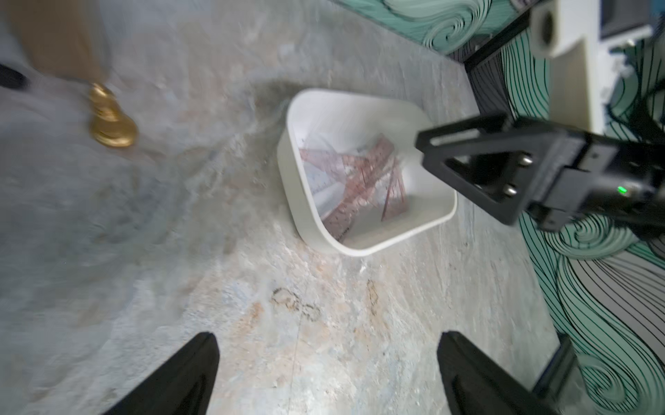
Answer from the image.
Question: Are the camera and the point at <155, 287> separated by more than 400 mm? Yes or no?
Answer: no

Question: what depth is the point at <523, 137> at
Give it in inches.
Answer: 6.4 in

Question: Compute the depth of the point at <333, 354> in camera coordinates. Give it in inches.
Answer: 9.7 in

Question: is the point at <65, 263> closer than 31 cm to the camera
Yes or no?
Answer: yes

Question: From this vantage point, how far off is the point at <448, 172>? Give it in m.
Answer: 0.193 m

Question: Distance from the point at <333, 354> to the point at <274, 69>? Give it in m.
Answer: 0.326 m

